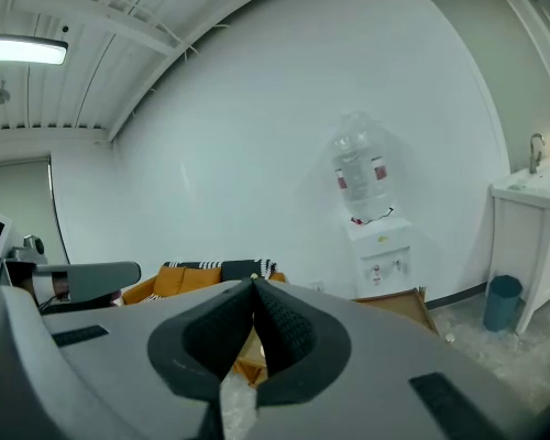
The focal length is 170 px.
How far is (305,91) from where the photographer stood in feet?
2.92

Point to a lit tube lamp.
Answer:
(4, 51)

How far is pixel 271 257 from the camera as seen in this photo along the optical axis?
1.32 m

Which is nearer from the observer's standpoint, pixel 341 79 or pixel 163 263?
pixel 341 79

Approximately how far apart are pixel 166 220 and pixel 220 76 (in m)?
1.62

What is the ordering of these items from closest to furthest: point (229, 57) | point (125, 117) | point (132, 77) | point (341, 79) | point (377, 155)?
point (377, 155) < point (341, 79) < point (229, 57) < point (132, 77) < point (125, 117)

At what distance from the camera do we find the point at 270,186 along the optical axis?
1.16 m

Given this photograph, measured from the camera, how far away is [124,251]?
199.0 cm

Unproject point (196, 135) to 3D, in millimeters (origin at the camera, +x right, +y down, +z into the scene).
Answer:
(-700, -752, 1262)

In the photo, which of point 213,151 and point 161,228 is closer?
point 213,151

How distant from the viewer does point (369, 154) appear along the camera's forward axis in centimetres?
67.9

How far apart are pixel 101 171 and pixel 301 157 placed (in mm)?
2928

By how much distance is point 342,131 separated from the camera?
73.9 centimetres

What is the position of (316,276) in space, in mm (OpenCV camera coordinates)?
(308, 421, 1219)

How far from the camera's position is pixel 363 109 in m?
0.81

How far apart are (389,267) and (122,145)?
3348 mm

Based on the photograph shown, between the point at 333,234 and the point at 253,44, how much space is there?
156.3 cm

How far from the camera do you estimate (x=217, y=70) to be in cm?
102.6
